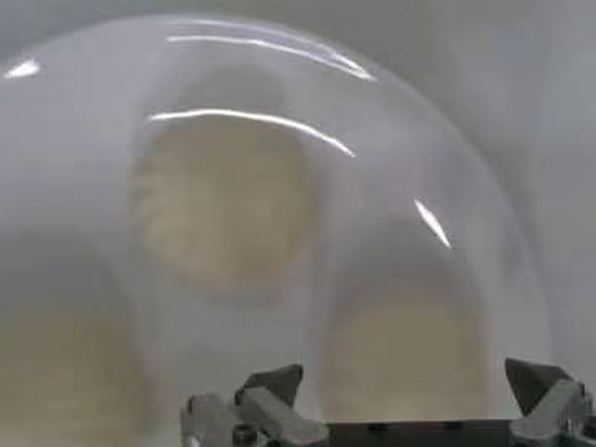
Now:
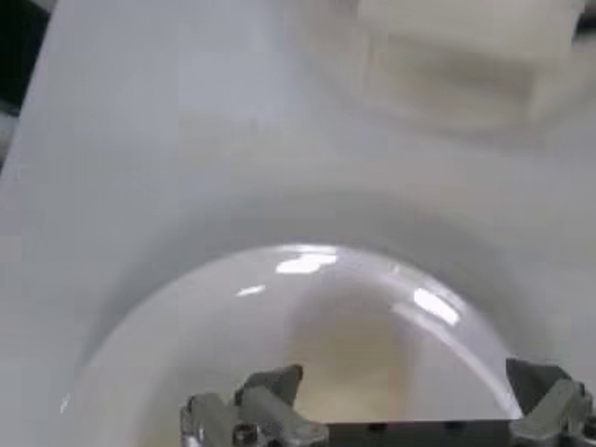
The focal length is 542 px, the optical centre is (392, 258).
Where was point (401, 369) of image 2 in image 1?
[300, 171]
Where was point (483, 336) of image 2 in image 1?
[394, 99]
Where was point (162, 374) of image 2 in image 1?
out of view
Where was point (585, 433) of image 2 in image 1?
on the gripper
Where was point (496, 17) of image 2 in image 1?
out of view
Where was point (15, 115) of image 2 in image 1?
out of view
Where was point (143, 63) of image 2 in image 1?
out of view
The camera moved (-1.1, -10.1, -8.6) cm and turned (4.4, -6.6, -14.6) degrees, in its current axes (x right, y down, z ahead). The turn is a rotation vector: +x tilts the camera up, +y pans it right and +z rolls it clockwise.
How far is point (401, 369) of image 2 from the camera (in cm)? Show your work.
Same point in image 1: (300, 171)
Lens distortion: small
With the camera's turn undone = (300, 171) rotated by (-4.4, 6.6, 14.6) degrees = (382, 201)
Parallax in y = 201 - 369 = -168 px
Pixels from centre = 201 - 258 = -57 px
Depth = (focal length * move down - pixels from centre * move ahead) / parallax = (542 * (-10.1) - (-57) * (-8.6)) / (-168) = (-5474.2 - 490.2) / (-168) = -5964.4 / (-168) = 35.5 cm
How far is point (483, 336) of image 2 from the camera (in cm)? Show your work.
Same point in image 1: (394, 99)
Lens distortion: small
With the camera's turn undone = (394, 99) rotated by (-4.4, 6.6, 14.6) degrees = (490, 155)
Parallax in y = 155 - 336 = -181 px
Pixels from centre = 155 - 258 = -103 px
Depth = (focal length * move down - pixels from centre * move ahead) / parallax = (542 * (-10.1) - (-103) * (-8.6)) / (-181) = (-5474.2 - 885.8) / (-181) = -6360 / (-181) = 35.1 cm
